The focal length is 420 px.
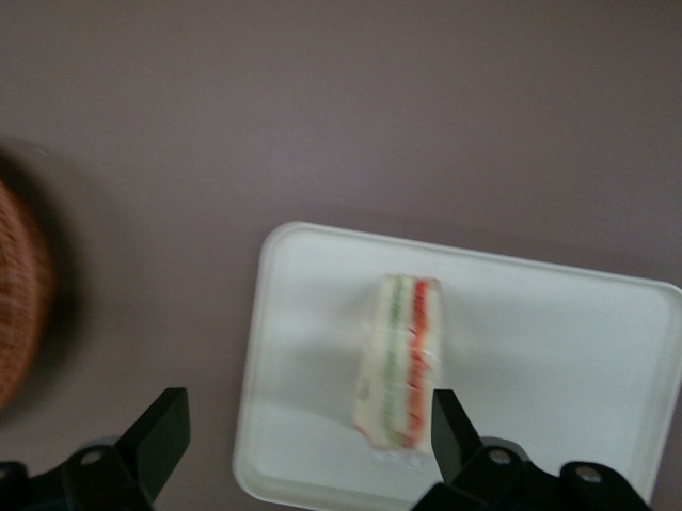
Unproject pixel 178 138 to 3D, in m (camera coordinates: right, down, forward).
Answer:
(-0.145, -0.105, 0.372)

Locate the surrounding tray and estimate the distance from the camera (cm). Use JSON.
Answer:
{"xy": [554, 319], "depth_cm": 36.3}

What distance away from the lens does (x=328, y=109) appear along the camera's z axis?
1.185 ft

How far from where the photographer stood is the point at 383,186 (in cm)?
36.4

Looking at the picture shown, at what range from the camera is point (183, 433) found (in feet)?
0.471

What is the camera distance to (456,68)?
0.351 m

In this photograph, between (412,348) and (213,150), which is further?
(213,150)

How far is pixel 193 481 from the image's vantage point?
40.0cm

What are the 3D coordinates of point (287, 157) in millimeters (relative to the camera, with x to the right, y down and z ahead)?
(-47, -87, 367)

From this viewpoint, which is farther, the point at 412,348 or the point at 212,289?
the point at 212,289

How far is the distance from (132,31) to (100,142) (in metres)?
0.101

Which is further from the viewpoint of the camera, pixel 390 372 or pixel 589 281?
pixel 589 281

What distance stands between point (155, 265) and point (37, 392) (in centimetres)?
17.5

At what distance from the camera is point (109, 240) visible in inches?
15.11

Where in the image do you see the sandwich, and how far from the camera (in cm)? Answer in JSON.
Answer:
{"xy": [403, 363], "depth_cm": 31.5}

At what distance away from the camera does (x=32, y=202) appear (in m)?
0.385

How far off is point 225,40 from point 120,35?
0.095 m

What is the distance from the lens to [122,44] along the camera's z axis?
0.368 metres

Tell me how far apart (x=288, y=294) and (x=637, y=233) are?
0.309 metres
